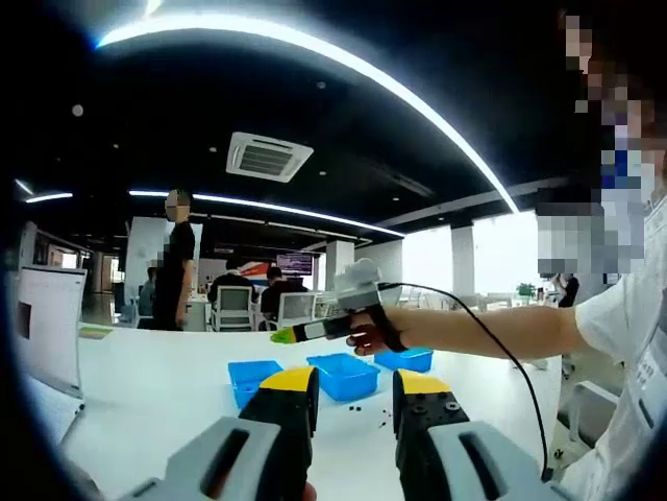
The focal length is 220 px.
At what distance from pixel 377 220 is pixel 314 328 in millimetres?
5170

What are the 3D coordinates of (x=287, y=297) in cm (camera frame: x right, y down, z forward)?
(-67.5, 28.4, 232.1)

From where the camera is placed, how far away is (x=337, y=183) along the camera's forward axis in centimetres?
340.1

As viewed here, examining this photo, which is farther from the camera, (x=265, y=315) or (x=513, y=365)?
(x=265, y=315)

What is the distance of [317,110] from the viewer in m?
1.788

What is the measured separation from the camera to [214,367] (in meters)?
0.497

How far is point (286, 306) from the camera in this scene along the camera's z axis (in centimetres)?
233.0

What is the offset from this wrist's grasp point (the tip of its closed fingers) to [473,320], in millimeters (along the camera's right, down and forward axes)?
(171, 16, 135)

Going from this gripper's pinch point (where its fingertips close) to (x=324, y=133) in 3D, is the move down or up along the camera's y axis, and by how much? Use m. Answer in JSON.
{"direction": "up", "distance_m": 1.652}

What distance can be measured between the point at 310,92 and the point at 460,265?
4444 mm

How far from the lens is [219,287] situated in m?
2.266

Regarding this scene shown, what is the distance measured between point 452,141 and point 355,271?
247.3cm

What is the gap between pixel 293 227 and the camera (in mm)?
5043

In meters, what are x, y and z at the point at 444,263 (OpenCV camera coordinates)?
(2.190, -0.191, 4.732)

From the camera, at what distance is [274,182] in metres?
3.188

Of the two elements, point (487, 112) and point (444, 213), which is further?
point (444, 213)

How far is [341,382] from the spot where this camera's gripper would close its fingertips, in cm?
33.6

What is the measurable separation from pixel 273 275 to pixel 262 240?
322.6cm

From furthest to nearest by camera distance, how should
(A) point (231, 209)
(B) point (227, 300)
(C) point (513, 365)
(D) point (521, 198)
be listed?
(A) point (231, 209) > (D) point (521, 198) > (B) point (227, 300) > (C) point (513, 365)

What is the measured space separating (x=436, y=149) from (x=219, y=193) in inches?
141.16

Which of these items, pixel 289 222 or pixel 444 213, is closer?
pixel 444 213

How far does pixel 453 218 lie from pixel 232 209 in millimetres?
4992

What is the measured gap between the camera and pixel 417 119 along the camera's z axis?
75.27 inches

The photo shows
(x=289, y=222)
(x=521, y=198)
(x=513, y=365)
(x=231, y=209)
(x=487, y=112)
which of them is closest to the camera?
(x=513, y=365)

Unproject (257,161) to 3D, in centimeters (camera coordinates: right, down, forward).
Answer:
(-111.0, -134.4, 226.8)

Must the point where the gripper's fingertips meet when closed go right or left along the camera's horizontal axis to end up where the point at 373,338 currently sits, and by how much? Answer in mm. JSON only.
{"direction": "right", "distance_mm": 41}

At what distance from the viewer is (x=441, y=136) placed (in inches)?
84.50
